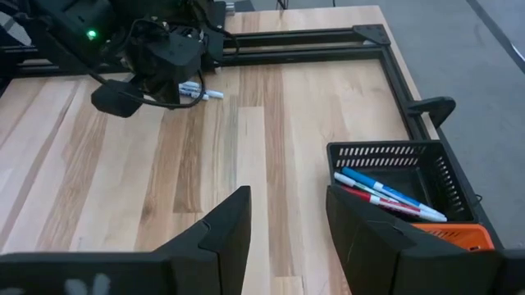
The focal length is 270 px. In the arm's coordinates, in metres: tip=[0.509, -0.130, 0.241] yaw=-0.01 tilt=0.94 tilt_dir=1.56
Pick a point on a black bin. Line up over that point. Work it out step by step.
Black bin: at (434, 167)
Going straight down, the gripper lands at: (272, 279)
Gap right in the image: about 0.219 m
Gap up in the image: about 0.132 m
Image right, in the arm's axes = (cos(yaw), sin(yaw)) = (cos(-0.01), sin(-0.01)) = (1.000, -0.010)
Image up, in the arm's axes = (-sin(yaw), cos(yaw)) = (0.010, 1.000)
Move = gap right * image right + gap up * image up = 0.219 * (1.000, -0.010) + 0.132 * (0.010, 1.000) = (0.220, 0.130) m
Target = tip + move = (0.509, -0.130) + (0.220, 0.130) = (0.729, 0.000) m
Length of the move = sqrt(0.220^2 + 0.130^2) = 0.256 m
Lined up before the move (within 0.02 m)? 0.256 >= 0.02, so no
